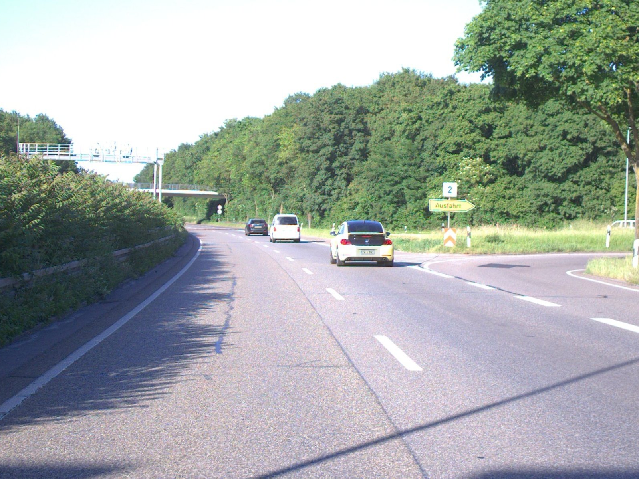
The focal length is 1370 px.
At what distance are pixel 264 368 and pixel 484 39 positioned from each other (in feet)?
105

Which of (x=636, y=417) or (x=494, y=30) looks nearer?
(x=636, y=417)

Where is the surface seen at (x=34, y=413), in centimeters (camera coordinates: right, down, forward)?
(-224, 136, 1078)

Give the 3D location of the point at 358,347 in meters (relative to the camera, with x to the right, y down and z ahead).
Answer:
(0.47, 1.30, 16.72)

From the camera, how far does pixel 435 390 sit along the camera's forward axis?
491 inches

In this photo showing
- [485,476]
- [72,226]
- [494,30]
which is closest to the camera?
[485,476]

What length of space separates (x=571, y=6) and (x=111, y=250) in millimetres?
21259

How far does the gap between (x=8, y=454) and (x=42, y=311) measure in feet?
29.4

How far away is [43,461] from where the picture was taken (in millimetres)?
8685

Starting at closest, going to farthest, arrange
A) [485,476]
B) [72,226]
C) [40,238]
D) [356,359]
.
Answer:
[485,476] → [356,359] → [40,238] → [72,226]

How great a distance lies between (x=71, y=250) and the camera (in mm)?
21592

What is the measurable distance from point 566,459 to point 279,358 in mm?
6645

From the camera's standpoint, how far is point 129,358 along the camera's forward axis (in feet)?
49.4

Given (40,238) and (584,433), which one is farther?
(40,238)

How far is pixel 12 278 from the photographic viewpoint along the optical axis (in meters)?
17.3

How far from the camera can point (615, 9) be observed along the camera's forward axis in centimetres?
4295

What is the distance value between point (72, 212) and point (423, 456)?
13.6m

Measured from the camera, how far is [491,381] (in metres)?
13.2

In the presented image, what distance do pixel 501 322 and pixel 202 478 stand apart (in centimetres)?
1299

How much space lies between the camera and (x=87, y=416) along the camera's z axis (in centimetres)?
1063

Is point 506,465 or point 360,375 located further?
point 360,375

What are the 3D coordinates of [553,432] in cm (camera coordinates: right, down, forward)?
(173, 141, 1012)

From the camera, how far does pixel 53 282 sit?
19520mm
